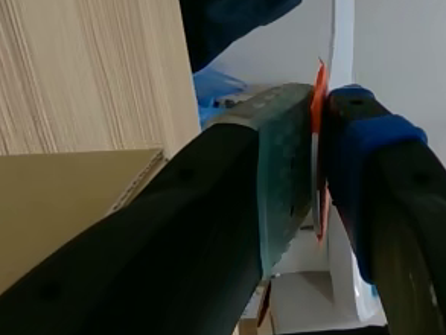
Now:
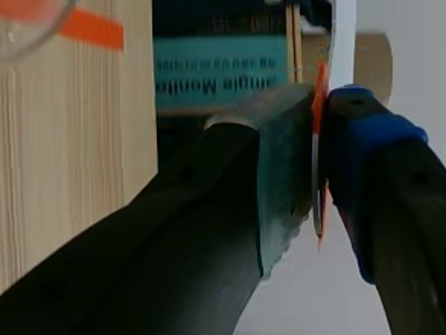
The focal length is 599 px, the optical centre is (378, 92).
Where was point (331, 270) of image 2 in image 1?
[358, 19]
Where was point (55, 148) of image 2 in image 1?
out of view
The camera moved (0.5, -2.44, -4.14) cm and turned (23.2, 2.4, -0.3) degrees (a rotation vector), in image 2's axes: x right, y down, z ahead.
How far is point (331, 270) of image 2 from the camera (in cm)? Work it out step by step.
Match in image 1: (358, 19)
Lens distortion: small
Without the rotation = (358, 19) rotated by (-23.2, -2.4, 0.3) degrees = (331, 267)
Disparity in y = 267 − 270 = -3 px, too small to triangulate
Depth by eye ≈ 176.9 cm
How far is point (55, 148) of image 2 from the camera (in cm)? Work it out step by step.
Match in image 1: out of view, so can't triangulate
Depth by eye ≈ 32.8 cm
